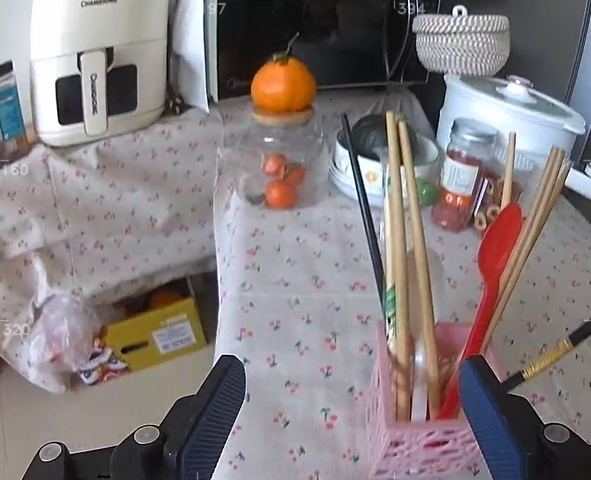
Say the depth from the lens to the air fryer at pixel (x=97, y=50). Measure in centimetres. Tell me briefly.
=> Close to 38.3cm.
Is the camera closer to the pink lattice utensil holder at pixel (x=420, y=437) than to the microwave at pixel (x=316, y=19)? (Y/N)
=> Y
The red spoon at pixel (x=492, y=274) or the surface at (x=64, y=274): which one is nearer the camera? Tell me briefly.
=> The red spoon at pixel (x=492, y=274) is closest.
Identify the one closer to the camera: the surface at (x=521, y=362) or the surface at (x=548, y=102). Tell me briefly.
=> Pretty sure it's the surface at (x=521, y=362).
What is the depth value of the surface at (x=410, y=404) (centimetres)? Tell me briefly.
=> Estimated at 20.3cm.
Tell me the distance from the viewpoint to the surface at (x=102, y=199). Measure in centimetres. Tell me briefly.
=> Maybe 51.2cm.
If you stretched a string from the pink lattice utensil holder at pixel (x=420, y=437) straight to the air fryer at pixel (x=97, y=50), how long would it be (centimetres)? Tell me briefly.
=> About 53.5cm, straight-line.
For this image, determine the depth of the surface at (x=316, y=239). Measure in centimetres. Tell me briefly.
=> About 44.7cm from the camera.
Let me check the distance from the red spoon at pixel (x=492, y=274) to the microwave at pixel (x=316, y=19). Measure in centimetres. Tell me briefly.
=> ~50.9cm
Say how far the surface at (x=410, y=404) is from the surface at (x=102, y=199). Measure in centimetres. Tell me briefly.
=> Roughly 51.4cm in a straight line.
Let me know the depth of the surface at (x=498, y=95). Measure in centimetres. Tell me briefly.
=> I'd say 44.0cm.
